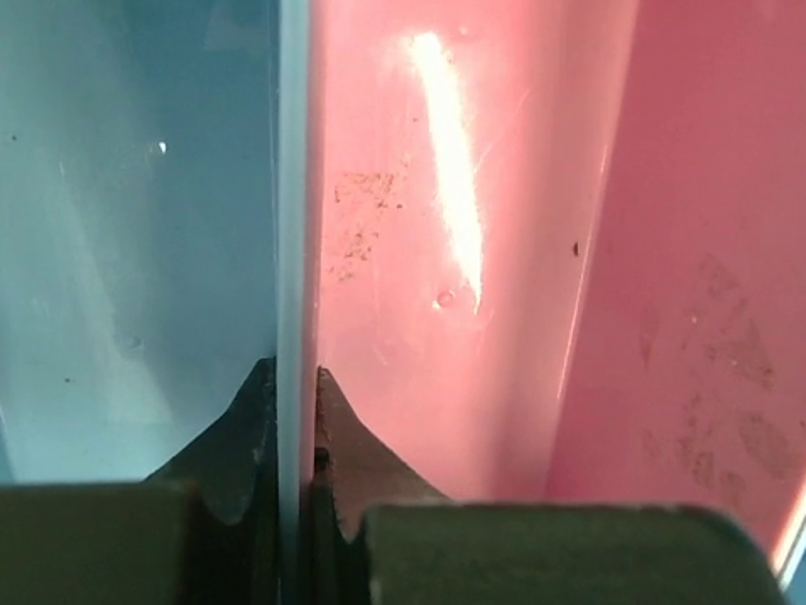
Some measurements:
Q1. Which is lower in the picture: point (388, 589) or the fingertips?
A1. point (388, 589)

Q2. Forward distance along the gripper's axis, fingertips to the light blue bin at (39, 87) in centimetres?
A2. 3.6cm

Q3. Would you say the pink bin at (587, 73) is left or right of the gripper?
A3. right

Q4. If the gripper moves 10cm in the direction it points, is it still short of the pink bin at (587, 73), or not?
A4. nope

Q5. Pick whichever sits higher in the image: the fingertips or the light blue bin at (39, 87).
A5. the light blue bin at (39, 87)

